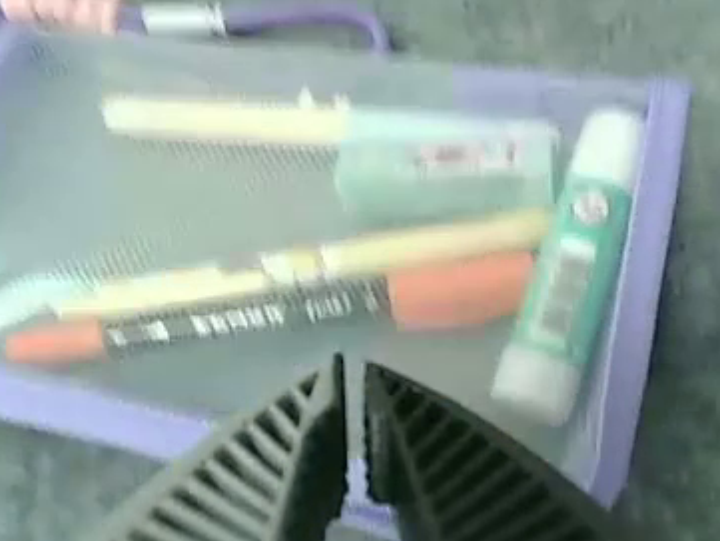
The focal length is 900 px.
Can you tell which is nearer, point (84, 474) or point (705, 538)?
point (705, 538)

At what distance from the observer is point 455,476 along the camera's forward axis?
0.104 meters

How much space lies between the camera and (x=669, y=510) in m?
0.209

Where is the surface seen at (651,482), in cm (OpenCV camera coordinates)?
(6.9, 5.0, 21.3)

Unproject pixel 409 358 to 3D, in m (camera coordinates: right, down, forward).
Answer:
(0.013, 0.023, 0.235)

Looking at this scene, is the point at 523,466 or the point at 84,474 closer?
the point at 523,466

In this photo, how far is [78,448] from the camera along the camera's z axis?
0.245m

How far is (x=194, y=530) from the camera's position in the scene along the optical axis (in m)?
0.094

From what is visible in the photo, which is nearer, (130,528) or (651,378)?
(130,528)

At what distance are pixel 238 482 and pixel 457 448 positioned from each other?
0.087 ft

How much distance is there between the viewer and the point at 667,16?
27.8cm

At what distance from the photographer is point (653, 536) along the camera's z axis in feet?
0.681

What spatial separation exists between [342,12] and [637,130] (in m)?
0.115

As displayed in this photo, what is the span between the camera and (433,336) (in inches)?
9.28

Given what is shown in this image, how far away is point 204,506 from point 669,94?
185 mm

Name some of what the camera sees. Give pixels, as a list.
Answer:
- orange marker [282, 316]
- yellow pen [222, 120]
- green eraser [439, 166]
- white-and-green glue stick [571, 264]

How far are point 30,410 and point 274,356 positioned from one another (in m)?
0.060

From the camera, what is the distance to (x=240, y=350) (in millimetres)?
243
